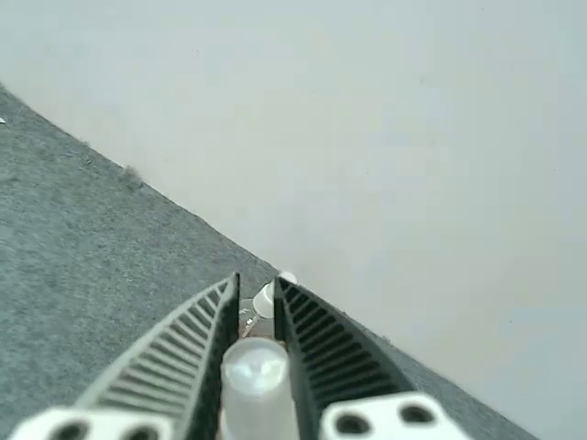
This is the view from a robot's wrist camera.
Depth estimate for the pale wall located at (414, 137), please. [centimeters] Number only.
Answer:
40.8
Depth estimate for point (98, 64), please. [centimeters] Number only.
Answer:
43.6
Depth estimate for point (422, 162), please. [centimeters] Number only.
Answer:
42.0
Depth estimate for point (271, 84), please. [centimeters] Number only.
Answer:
41.7
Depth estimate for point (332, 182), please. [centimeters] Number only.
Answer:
46.1
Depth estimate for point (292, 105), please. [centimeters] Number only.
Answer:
42.3
